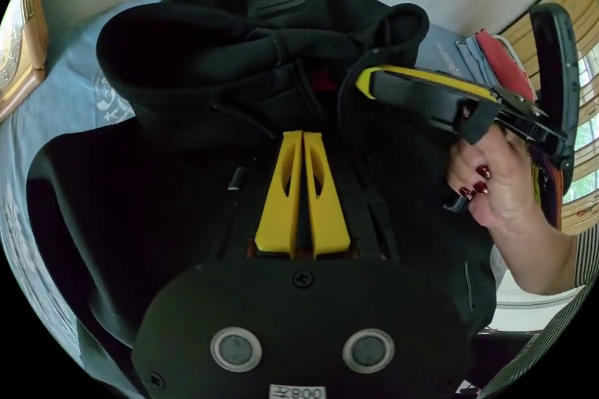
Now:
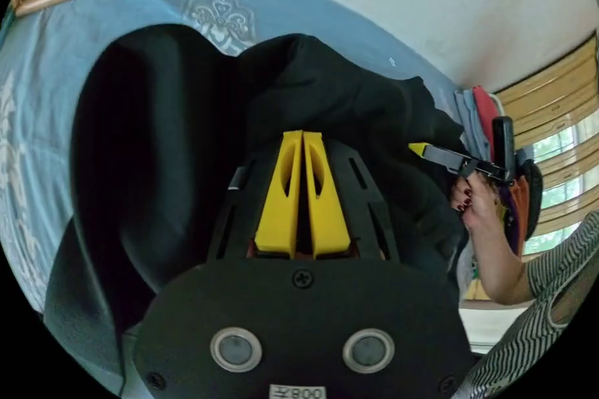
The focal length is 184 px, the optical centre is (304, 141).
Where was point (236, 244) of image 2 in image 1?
on the gripper
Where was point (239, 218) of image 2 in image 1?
on the gripper
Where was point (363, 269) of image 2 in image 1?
on the gripper
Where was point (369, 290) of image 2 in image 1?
on the gripper
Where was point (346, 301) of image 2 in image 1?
on the gripper
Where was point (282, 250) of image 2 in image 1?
on the gripper
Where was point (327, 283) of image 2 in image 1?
on the gripper
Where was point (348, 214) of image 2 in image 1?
on the gripper
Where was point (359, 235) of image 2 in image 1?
on the gripper
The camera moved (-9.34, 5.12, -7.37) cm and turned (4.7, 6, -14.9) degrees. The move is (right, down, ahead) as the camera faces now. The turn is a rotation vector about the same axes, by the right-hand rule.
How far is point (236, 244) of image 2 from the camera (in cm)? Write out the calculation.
Match in image 1: it moves with the camera, so can't triangulate
Estimated depth ≈ 6.1 cm
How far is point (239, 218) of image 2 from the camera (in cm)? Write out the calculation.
Match in image 1: it moves with the camera, so can't triangulate
Estimated depth ≈ 7.0 cm
